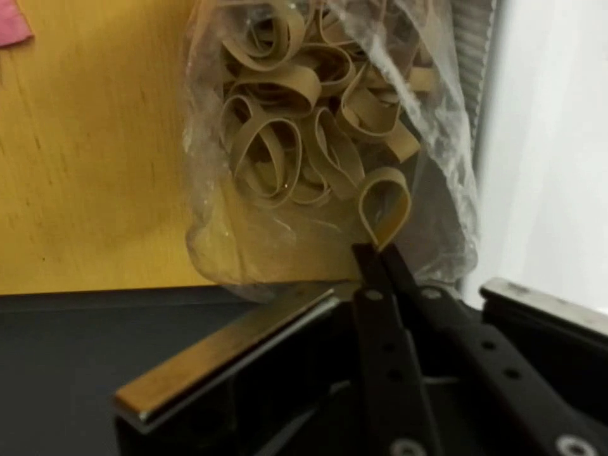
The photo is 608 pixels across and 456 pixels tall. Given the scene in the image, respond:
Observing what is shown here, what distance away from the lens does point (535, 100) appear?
23.0 centimetres

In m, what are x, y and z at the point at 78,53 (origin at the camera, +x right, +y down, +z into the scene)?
(-0.173, -0.135, 0.356)

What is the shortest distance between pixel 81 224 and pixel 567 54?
40.3 centimetres

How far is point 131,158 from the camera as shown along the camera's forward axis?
0.401 m

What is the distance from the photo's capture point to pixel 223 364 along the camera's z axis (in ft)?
0.318

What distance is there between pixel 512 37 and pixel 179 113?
0.260 metres

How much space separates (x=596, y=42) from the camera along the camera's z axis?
0.715ft

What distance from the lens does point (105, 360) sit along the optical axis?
1.528 feet

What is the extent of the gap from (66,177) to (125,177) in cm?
5.2

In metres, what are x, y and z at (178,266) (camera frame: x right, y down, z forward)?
(-0.127, 0.039, 0.466)

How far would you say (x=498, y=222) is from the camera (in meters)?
0.269

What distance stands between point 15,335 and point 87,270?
10.9 cm

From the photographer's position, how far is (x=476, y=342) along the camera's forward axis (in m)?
0.099

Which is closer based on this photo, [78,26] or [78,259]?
[78,26]

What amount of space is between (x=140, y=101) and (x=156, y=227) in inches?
4.74

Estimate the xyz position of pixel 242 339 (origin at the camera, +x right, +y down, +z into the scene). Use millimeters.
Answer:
(-14, 25, 106)

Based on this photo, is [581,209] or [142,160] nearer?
[581,209]

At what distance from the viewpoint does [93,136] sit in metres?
0.390

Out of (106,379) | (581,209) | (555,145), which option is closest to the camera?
(555,145)

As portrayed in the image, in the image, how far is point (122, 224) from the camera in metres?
0.436

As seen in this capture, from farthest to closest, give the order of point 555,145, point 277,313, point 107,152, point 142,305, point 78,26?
point 142,305 → point 107,152 → point 78,26 → point 555,145 → point 277,313

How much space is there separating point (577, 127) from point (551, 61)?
0.041 meters

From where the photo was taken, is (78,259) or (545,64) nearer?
(545,64)
